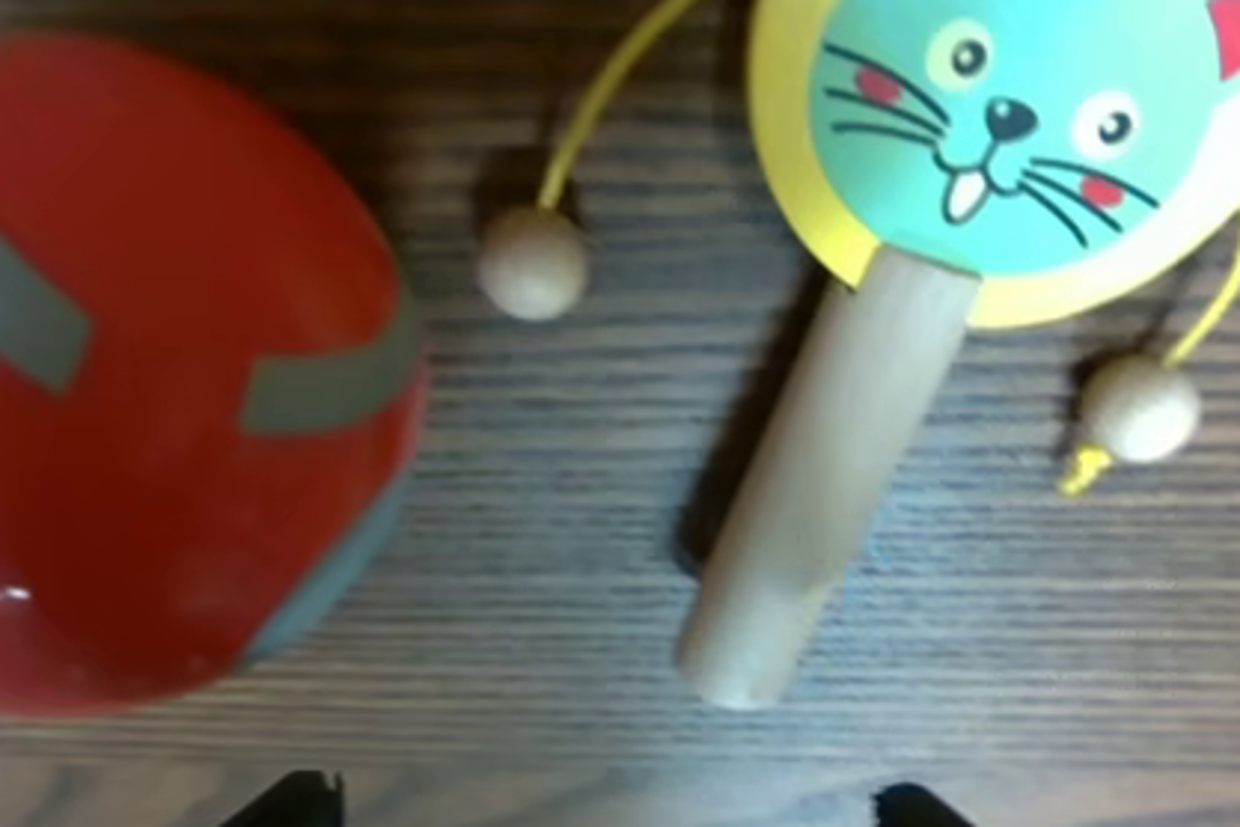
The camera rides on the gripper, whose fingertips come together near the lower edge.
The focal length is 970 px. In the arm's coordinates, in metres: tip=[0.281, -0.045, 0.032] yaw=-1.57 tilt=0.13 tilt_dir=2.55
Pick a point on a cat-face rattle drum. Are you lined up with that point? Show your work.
Cat-face rattle drum: at (1033, 90)
Spot straight below the gripper: (632, 555)
Offset right in the picture ≈ 0.036 m
Offset up in the picture ≈ 0.063 m
Picture right, in the arm's axes = (cos(yaw), sin(yaw)) = (cos(-1.57), sin(-1.57)) = (0.001, -1.000)
Picture up, in the arm's axes = (-sin(yaw), cos(yaw)) = (1.000, 0.001)
Move = offset right * picture right + offset up * picture up = 0.036 * (0.001, -1.000) + 0.063 * (1.000, 0.001) = (0.063, -0.036) m
Target = tip + move = (0.281, -0.045) + (0.063, -0.036) = (0.344, -0.081) m
Length of the move = sqrt(0.063^2 + (-0.036)^2) = 0.073 m
Lined up (within 0.02 m)? 0.073 >= 0.02, so no
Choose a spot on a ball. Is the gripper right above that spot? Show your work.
Ball: at (43, 373)
Spot straight below the gripper: (632, 555)
Offset right in the picture ≈ -0.036 m
Offset up in the picture ≈ 0.052 m
Picture right, in the arm's axes = (cos(yaw), sin(yaw)) = (cos(-1.57), sin(-1.57)) = (0.001, -1.000)
Picture up, in the arm's axes = (-sin(yaw), cos(yaw)) = (1.000, 0.001)
Move = offset right * picture right + offset up * picture up = -0.036 * (0.001, -1.000) + 0.052 * (1.000, 0.001) = (0.052, 0.036) m
Target = tip + move = (0.281, -0.045) + (0.052, 0.036) = (0.333, -0.009) m
Length of the move = sqrt(0.052^2 + 0.036^2) = 0.063 m
Lined up (within 0.02 m)? 0.063 >= 0.02, so no
